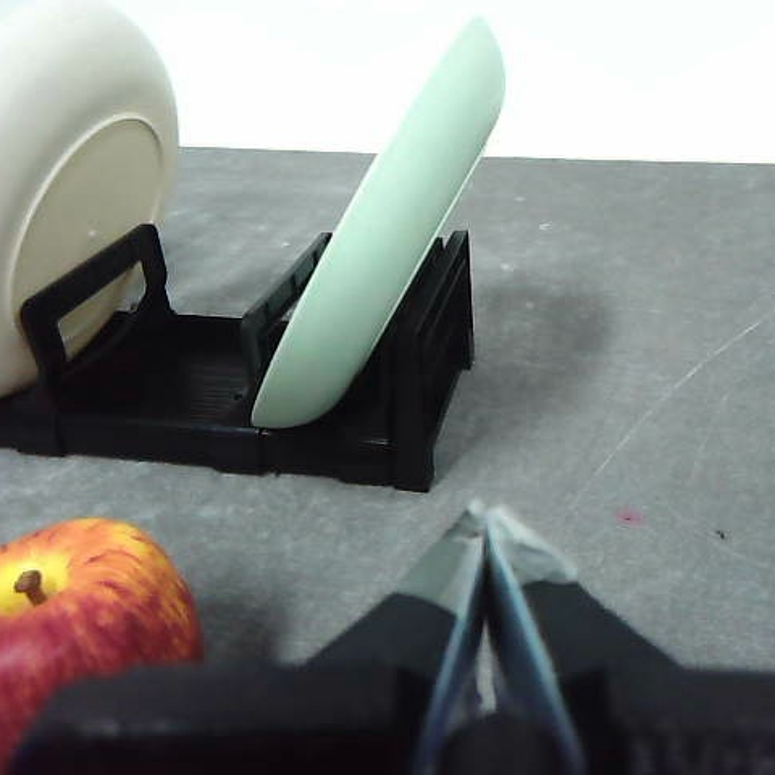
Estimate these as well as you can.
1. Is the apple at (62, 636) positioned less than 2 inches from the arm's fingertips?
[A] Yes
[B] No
B
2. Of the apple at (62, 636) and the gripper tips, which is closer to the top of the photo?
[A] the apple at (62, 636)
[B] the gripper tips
B
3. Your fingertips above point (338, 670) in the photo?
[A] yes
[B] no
A
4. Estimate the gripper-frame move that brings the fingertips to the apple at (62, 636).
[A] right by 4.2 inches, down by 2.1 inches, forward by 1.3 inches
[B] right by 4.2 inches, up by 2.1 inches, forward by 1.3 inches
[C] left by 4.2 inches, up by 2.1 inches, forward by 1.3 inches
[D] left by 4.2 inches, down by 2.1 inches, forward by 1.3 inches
D
